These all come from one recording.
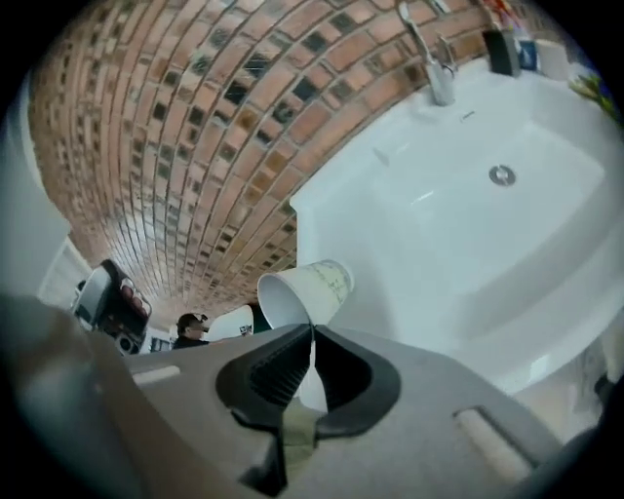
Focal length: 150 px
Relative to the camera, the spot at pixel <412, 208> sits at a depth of 23.3 cm.
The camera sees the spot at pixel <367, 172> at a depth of 30.5 cm.
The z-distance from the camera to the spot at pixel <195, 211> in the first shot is 45.1 cm.
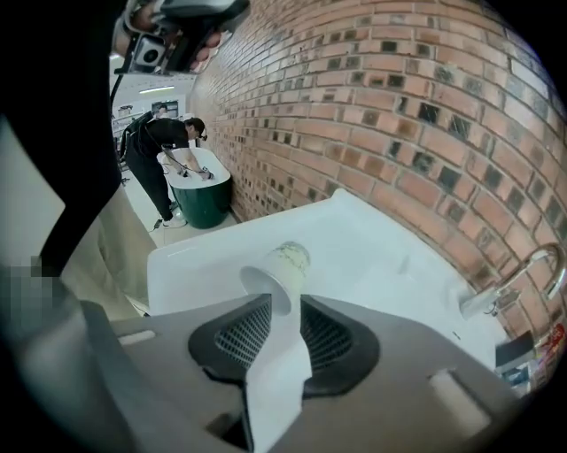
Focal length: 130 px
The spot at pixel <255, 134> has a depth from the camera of 70.8 cm.
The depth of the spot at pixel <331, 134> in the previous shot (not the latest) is 31.6 cm.
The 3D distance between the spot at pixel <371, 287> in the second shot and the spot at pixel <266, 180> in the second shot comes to 73.3 cm.
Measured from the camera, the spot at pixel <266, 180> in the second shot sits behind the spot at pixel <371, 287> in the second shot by 54.8 cm.
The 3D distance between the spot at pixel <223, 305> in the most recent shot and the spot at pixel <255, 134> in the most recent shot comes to 88.7 cm.
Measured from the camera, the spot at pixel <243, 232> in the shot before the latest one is 56.6 cm away.
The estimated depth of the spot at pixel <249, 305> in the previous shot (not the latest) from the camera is 120.9 cm.
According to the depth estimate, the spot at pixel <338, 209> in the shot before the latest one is 34.4 cm from the camera.
